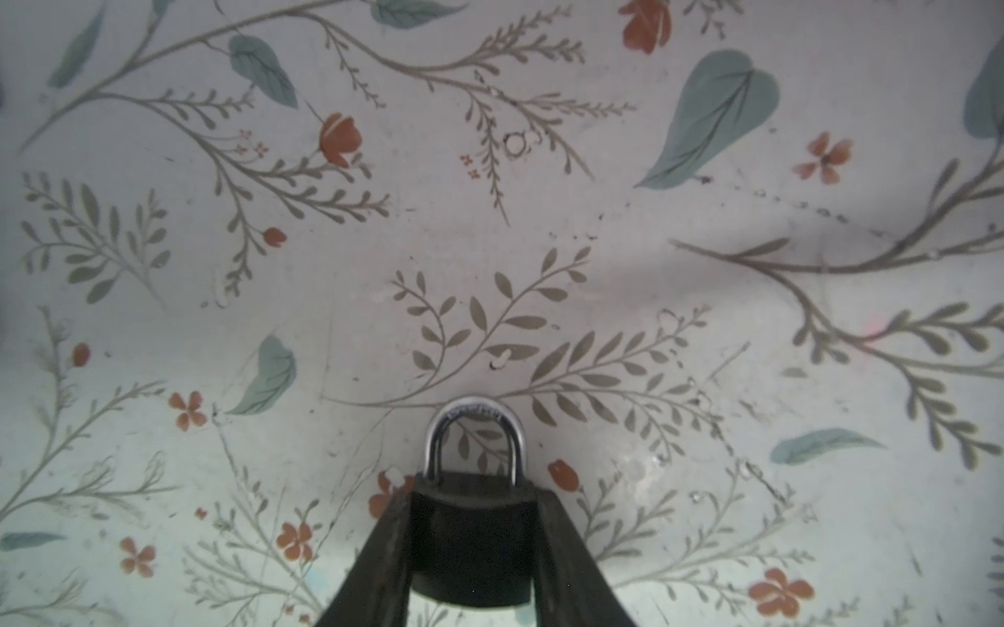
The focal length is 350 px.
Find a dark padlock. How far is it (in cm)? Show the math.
Position in the image: (472, 512)
Edges: (411, 501), (536, 503)
Size in pixels = √((536 - 411)² + (503 - 501)²) = 125 px
True size ≈ 3.0 cm
Depth = focal length × true size / size in pixels = 350 × 3.0 / 125 = 8.4 cm
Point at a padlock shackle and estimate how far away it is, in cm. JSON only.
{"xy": [465, 406], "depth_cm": 9.6}
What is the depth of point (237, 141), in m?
0.10
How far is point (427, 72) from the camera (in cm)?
8.7
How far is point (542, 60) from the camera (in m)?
0.08
